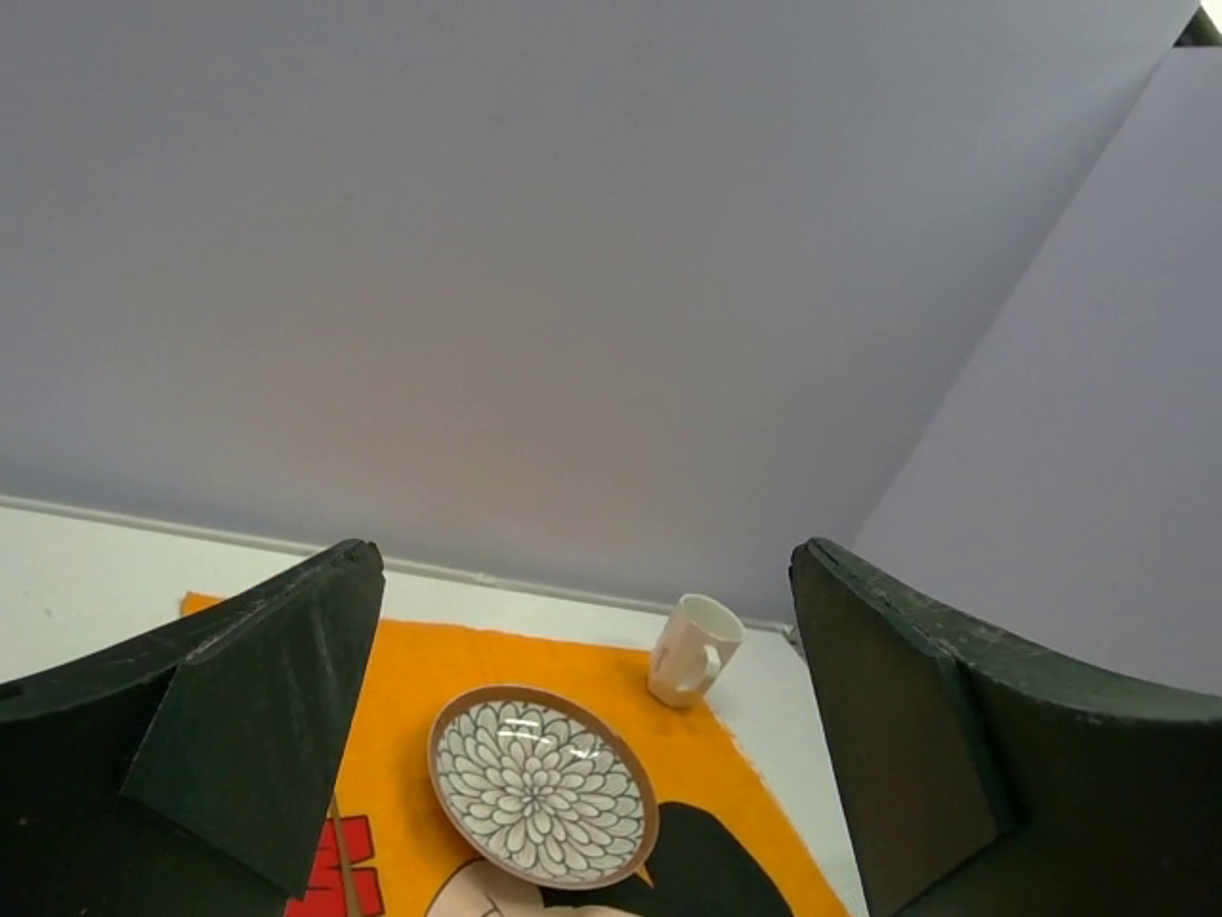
- 34 cm wide hole, the patterned plate at pixel x=548, y=793 pass or not
A) Yes
B) No
- A
- In this picture, how far from the camera is the patterned plate at pixel x=548, y=793?
A) 23.4 cm
B) 63.4 cm
C) 38.5 cm
- B
